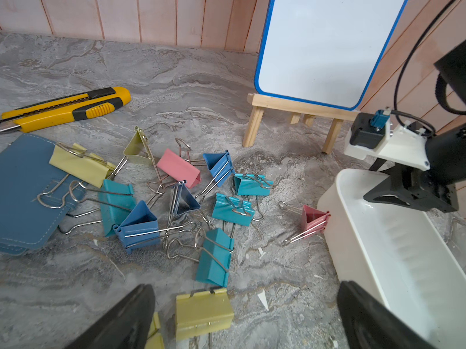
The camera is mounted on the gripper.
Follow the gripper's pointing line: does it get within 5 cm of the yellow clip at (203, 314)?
No.
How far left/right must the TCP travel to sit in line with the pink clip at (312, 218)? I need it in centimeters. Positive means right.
+8.9
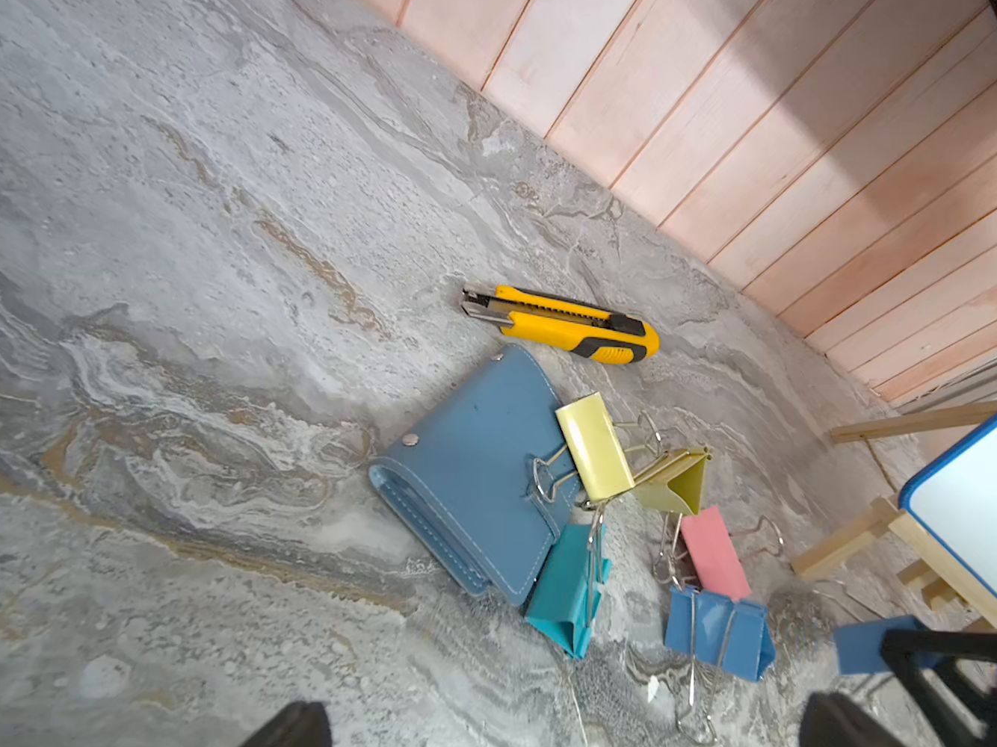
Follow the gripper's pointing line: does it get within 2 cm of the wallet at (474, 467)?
No.
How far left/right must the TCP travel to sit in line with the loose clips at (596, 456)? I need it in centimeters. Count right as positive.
+1.5
